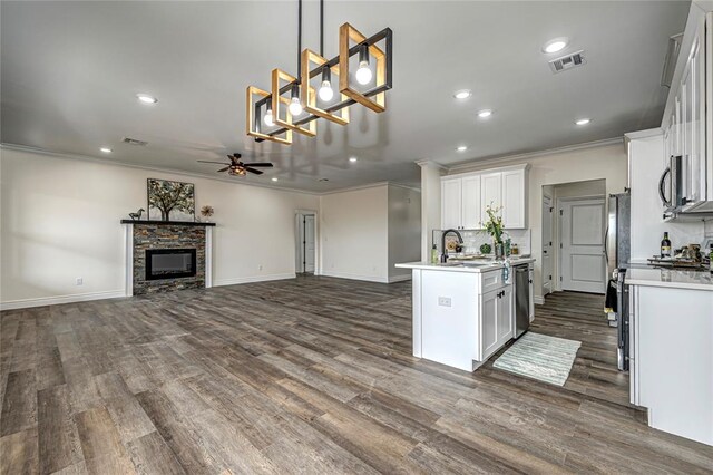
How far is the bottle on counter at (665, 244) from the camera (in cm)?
315.2
